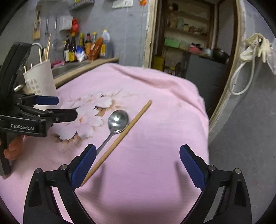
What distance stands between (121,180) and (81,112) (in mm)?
171

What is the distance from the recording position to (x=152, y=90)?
317 mm

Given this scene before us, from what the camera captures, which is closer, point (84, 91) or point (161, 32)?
point (84, 91)

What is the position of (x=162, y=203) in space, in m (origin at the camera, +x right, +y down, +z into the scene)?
(0.031, 0.108, 0.093)

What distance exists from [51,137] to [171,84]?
0.343 m

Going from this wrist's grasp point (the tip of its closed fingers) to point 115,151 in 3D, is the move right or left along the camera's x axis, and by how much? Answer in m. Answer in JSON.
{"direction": "left", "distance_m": 0.034}

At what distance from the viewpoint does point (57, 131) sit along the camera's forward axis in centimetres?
16.5

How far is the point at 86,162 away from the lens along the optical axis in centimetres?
8.3

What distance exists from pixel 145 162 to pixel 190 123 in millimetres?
130

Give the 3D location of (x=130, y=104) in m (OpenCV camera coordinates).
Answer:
(-0.016, -0.027, 0.258)

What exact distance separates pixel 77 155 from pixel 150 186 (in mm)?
118

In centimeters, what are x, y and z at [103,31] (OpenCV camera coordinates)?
(-26.0, -65.7, 60.9)

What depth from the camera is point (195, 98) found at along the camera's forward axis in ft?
0.853

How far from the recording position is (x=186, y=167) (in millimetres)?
91

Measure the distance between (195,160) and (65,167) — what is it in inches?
4.37

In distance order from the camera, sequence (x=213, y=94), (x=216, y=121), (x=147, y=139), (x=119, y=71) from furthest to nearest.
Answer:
(x=213, y=94) → (x=216, y=121) → (x=119, y=71) → (x=147, y=139)

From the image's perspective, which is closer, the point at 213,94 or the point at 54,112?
the point at 54,112

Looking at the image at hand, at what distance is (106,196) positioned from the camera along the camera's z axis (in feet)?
0.324

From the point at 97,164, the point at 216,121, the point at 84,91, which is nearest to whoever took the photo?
the point at 97,164

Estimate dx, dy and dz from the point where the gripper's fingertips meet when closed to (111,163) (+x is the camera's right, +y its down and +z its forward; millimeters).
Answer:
(-38, 33, 10)

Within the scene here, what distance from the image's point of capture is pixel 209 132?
86.0cm

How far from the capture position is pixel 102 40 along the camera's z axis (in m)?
0.623

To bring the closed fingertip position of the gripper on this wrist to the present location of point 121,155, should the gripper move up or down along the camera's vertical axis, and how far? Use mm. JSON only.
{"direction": "down", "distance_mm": 24}

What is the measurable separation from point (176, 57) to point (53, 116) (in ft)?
6.749

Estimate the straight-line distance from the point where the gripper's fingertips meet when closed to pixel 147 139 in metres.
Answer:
0.049

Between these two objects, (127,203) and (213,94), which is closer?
(127,203)

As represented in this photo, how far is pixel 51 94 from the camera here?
201 mm
